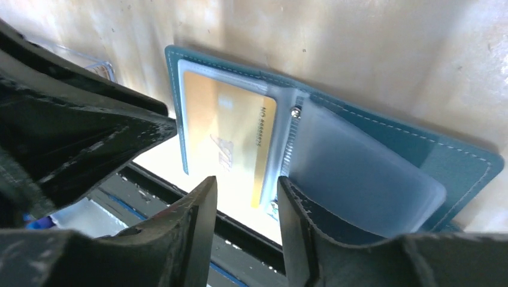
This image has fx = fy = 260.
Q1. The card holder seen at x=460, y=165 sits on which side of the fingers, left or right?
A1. right

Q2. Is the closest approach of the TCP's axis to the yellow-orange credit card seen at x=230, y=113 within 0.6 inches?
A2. no

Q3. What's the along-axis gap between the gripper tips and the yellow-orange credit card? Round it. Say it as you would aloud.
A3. one inch

